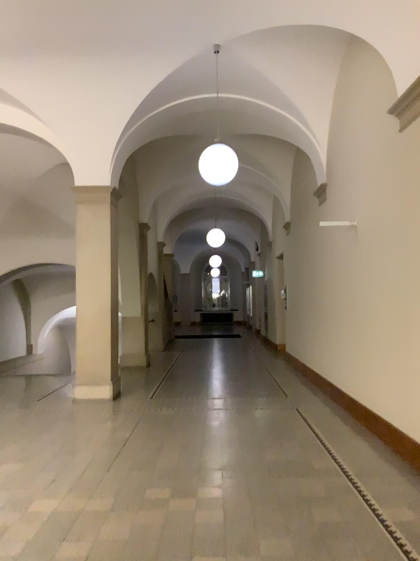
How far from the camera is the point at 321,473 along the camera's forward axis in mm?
3906

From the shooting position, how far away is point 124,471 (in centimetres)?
398

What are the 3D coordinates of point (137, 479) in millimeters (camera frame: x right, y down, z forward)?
(-582, 1676, 3791)

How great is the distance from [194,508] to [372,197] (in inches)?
139

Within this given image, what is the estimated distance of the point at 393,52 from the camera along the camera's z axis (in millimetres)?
4113

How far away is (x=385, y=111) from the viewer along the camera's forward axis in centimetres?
462

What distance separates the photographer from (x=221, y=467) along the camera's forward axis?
406cm

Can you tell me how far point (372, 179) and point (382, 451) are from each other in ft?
9.07

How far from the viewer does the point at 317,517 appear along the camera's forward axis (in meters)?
3.15

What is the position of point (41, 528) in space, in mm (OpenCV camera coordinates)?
(-1089, 1647, 3018)

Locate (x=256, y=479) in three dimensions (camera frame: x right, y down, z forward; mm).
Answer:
(381, 1671, 3781)

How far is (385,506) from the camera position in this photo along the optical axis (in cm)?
331

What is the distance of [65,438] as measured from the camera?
4820mm

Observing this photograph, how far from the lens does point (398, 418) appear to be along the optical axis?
4.83 meters
